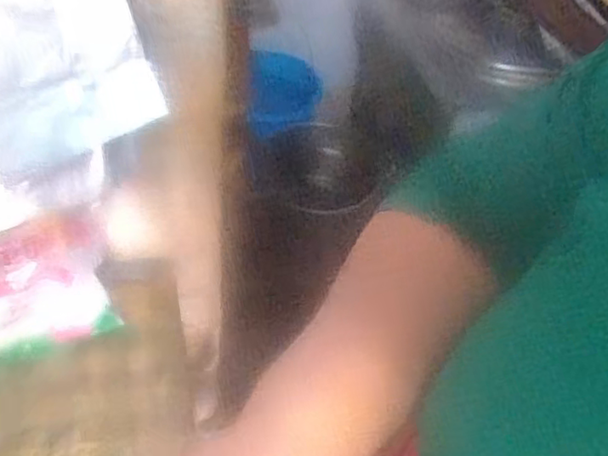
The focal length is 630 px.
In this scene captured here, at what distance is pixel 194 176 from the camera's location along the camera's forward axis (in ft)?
2.58

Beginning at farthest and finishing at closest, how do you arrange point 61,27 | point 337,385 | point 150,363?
1. point 150,363
2. point 61,27
3. point 337,385

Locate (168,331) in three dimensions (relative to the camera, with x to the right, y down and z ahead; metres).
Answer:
(-0.170, 0.130, 0.786)

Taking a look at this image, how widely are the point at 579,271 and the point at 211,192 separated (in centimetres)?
61.9

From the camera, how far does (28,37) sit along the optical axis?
1.616 ft

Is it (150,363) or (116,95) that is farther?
(150,363)

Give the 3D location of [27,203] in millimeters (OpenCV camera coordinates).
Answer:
(-261, -23, 582)

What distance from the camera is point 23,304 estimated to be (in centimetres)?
67.3

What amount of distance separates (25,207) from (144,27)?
0.667 feet

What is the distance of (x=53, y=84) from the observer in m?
0.53

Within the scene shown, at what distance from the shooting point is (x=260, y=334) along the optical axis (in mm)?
1052

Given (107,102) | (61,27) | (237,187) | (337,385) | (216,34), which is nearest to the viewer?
(337,385)

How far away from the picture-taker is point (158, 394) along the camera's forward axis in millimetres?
704

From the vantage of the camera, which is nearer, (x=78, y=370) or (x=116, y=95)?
(x=116, y=95)

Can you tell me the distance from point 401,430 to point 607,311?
11.9cm

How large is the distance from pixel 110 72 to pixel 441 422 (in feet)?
1.39

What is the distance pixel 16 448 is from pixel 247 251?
0.42m

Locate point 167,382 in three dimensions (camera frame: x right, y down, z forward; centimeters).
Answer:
(-15.9, 18.1, 73.0)

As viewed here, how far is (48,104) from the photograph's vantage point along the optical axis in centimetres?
52.6

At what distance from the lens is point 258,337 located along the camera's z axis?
3.451 ft

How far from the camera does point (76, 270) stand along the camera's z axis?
0.69 m

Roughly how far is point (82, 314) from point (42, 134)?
26.2 centimetres

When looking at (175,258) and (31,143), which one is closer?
(31,143)
